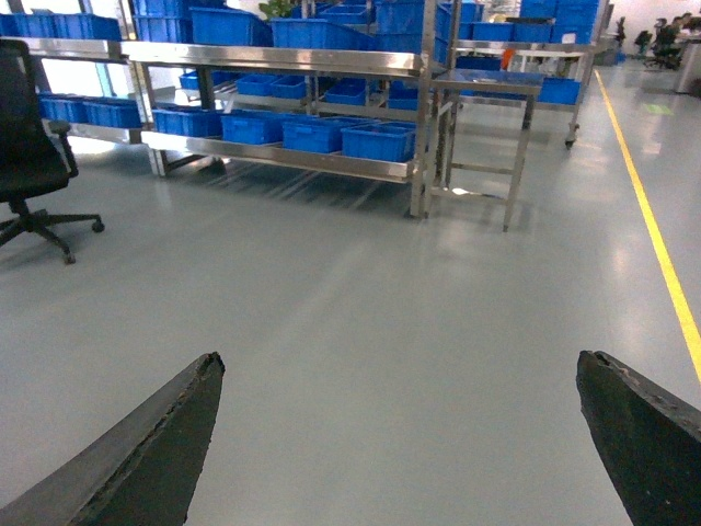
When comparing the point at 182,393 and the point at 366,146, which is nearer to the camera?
the point at 182,393

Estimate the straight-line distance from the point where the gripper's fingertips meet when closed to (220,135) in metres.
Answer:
3.118

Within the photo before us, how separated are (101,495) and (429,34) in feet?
7.878

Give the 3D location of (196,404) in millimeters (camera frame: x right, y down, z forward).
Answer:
(-31, 25, 84)

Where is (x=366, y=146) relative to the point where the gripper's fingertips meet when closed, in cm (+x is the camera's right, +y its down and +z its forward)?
(3.3, -71.6, 230.6)

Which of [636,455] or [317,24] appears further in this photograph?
[317,24]

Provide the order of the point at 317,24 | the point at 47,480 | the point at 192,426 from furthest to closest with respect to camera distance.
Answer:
the point at 317,24 → the point at 192,426 → the point at 47,480

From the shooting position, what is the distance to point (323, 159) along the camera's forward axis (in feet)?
8.234

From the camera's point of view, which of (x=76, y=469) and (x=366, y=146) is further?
(x=366, y=146)

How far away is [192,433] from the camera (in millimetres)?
83

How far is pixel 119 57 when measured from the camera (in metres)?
2.728

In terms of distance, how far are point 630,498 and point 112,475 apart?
9.2cm

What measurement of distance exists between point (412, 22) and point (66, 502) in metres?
2.816

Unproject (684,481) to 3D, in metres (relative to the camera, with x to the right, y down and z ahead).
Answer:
(0.054, 0.034, 0.073)

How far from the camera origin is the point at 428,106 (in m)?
2.304

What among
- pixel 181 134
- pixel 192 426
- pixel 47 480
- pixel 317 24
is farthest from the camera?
pixel 181 134

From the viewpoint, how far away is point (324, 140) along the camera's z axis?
2.533 meters

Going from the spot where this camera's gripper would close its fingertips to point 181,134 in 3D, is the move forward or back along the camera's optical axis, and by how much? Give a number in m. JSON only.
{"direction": "forward", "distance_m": 2.749}

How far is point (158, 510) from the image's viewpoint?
0.243 feet

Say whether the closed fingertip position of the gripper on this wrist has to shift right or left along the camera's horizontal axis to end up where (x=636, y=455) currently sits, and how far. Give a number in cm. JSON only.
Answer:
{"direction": "right", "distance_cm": 4.3}

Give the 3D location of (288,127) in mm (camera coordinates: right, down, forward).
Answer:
(-412, -856, 2587)

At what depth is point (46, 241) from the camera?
2.337 m

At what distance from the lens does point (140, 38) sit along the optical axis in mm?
2652

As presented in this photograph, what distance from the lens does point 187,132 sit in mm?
2822

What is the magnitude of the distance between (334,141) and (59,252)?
157.2cm

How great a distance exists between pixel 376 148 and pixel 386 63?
1.420ft
